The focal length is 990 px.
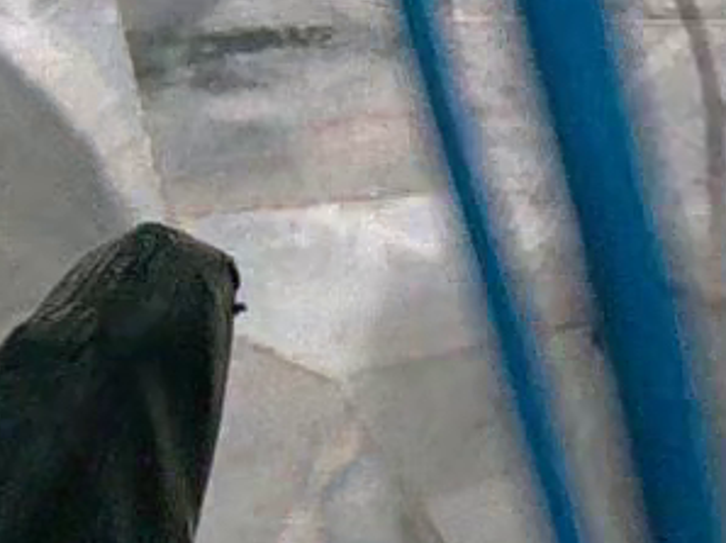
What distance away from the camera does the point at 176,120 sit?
79.1cm

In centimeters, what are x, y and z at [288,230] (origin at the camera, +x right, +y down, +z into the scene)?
(-6.0, -3.3, 81.7)

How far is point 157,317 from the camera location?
0.270ft

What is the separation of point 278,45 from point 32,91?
0.621 ft

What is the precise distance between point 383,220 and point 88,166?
236 mm

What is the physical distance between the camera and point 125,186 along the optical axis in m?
0.783

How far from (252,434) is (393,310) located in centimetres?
15.3

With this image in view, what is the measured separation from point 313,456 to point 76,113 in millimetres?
329

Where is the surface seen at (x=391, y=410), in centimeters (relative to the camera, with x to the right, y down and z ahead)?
(2.4, 11.8, 84.2)

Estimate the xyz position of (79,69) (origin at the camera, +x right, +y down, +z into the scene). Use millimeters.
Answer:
(-214, -153, 772)

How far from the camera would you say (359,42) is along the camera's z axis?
829 mm

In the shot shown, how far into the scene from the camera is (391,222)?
0.838m

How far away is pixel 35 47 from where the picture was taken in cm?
76.5

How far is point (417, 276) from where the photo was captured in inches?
33.30

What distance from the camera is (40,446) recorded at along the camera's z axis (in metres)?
0.066

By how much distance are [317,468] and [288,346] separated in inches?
4.10

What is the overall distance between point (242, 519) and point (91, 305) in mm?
765

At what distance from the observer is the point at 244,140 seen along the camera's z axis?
80.5 centimetres
